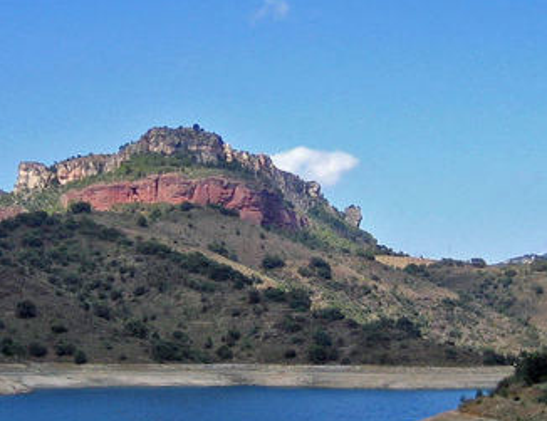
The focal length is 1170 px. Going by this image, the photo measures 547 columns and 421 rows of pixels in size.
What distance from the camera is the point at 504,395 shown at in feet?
153

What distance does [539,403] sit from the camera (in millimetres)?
42470

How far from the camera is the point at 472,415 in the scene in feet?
144

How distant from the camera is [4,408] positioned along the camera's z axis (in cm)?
6797
